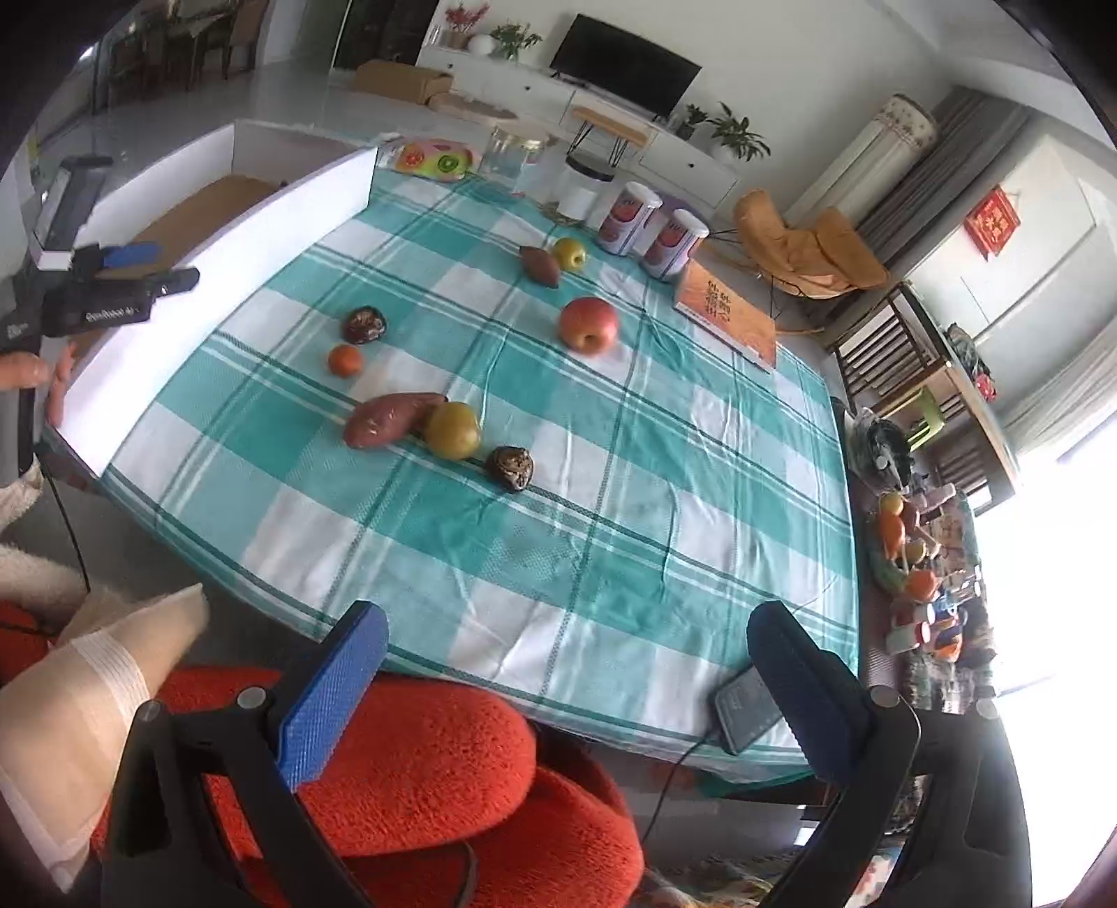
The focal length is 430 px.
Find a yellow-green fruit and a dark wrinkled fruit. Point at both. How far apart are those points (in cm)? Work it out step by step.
Yellow-green fruit: pixel (454, 430), depth ≈ 33.2 cm
Dark wrinkled fruit: pixel (512, 466), depth ≈ 35.6 cm
Offset in the image plane ≈ 5.2 cm
Depth offset = 35.6 − 33.2 = 2.4 cm
Distance = √(offset in the image plane² + depth offset²) = √(5.2² + 2.4²) = 5.7 cm
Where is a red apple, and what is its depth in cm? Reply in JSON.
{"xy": [588, 325], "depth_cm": 44.3}
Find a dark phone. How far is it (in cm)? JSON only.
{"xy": [748, 706], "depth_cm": 35.7}
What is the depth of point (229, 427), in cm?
28.5
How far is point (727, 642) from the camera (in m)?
0.393
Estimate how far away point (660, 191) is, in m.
2.246
